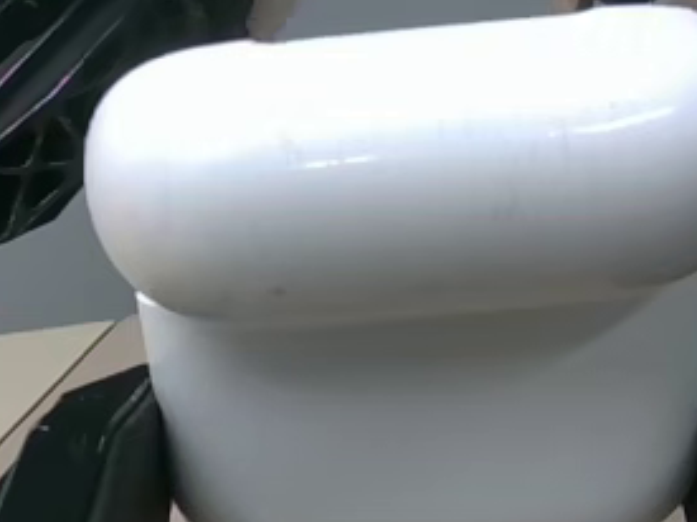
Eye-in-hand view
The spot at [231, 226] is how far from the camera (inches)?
2.8
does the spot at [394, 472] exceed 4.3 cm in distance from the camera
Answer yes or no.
yes
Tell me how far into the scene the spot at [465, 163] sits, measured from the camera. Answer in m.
0.069
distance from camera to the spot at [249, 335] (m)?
0.083
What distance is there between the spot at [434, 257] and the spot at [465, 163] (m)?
0.007
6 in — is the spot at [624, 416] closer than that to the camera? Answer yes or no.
yes
